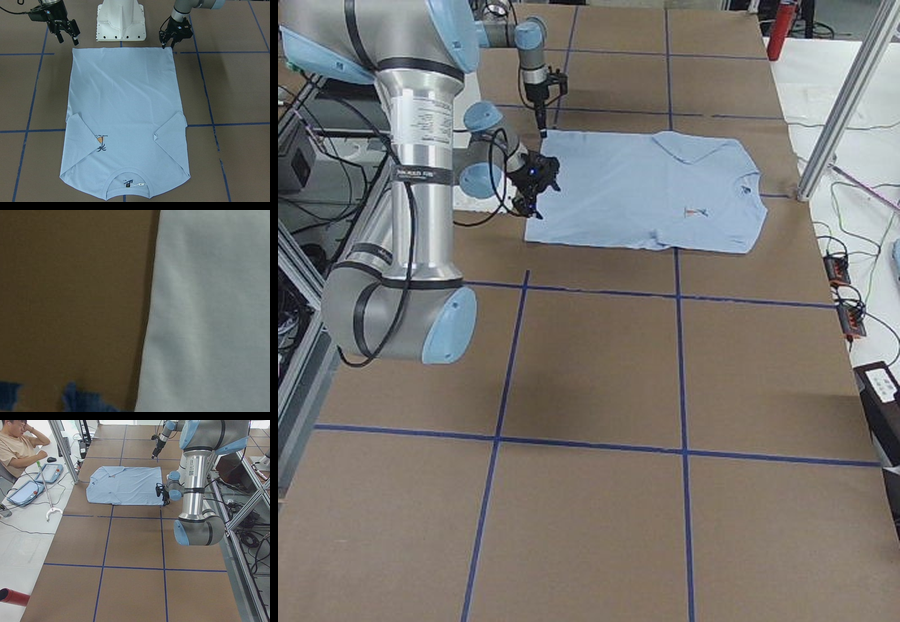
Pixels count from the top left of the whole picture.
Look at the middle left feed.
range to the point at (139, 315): 6.3 in
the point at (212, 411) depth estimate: 6.5 in
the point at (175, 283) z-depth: 6.4 in
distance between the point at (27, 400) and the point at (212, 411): 2.7 in
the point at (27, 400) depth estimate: 6.2 in
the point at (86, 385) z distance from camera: 6.3 in
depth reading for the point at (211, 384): 6.4 in
